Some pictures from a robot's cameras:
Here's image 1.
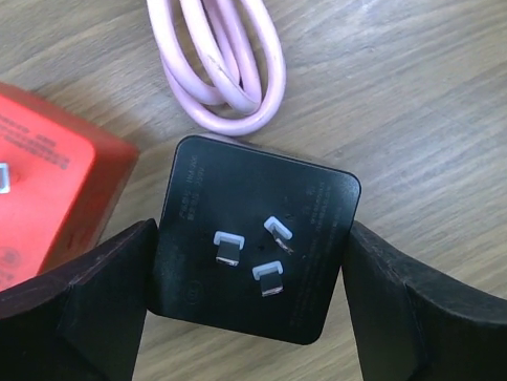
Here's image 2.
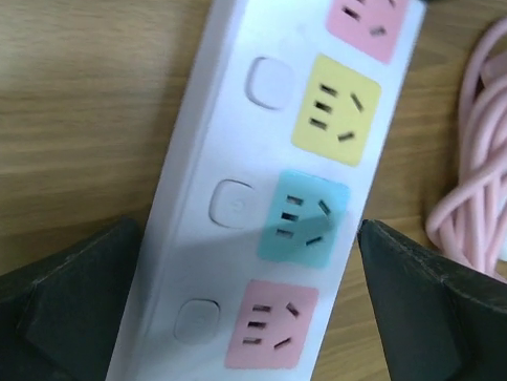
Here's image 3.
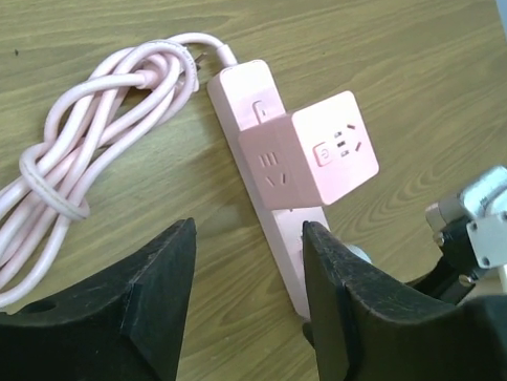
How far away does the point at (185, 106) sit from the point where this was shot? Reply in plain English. Roughly 29.7cm from the viewpoint.
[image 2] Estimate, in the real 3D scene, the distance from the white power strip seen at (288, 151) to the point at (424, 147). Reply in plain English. Estimated: 11.3cm.
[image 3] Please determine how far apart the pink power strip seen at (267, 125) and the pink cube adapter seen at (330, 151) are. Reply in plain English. Straight line: 4.2cm.
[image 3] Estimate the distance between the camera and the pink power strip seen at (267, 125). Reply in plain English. 25.2cm or so.
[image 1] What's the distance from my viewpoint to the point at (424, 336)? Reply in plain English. 7.3cm, roughly.
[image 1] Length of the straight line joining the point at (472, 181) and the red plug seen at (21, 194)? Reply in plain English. Straight line: 18.2cm.
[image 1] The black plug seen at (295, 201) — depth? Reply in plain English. The black plug seen at (295, 201) sits about 12.5cm away.
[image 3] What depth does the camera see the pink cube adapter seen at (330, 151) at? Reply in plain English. 24.6cm.
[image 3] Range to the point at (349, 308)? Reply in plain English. I'd estimate 7.6cm.
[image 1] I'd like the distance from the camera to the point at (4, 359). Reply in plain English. Its depth is about 6.5cm.
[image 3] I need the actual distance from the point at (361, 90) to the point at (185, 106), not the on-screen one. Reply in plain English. roughly 18.2cm
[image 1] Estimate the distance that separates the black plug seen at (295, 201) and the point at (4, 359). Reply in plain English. I get 8.3cm.
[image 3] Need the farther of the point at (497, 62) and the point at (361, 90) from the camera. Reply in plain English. The point at (497, 62).
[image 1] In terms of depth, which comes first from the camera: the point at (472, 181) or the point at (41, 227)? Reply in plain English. I'd say the point at (41, 227).
